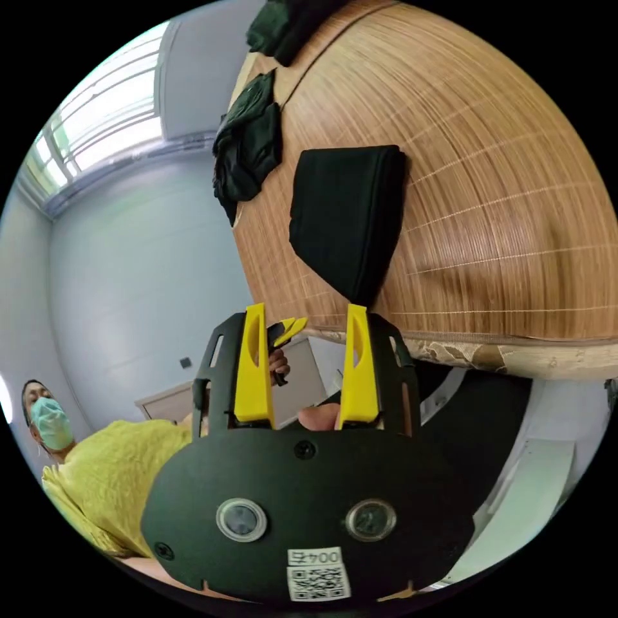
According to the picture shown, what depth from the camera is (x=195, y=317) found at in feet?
5.475

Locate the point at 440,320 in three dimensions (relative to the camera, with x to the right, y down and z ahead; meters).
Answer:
(0.214, 0.010, 0.250)

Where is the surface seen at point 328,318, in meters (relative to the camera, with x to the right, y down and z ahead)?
(0.057, 0.014, 0.553)

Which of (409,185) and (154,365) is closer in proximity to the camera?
(409,185)

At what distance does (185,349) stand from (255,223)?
1.528m

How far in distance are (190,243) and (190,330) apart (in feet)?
3.165

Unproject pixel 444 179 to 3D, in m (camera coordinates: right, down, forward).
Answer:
(0.191, -0.190, 0.167)

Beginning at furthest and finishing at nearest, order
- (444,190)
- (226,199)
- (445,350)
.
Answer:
(226,199), (445,350), (444,190)

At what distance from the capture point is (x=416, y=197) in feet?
0.710

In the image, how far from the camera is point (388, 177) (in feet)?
0.696

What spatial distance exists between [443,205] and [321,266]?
1.065 feet

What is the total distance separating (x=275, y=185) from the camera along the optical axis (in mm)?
564

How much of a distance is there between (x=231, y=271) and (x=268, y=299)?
1057 mm

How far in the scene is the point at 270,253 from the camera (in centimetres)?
81.9

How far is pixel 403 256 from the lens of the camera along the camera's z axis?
0.278m

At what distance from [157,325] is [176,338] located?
260 mm

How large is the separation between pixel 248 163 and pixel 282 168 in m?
0.215

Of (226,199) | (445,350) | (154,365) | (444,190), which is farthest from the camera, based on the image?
(154,365)

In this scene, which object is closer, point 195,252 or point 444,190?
point 444,190

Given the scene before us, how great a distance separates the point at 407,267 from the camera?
279 millimetres

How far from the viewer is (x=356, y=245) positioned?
0.338 meters

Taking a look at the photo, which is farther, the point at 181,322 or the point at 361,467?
the point at 181,322

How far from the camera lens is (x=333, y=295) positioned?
49.8cm
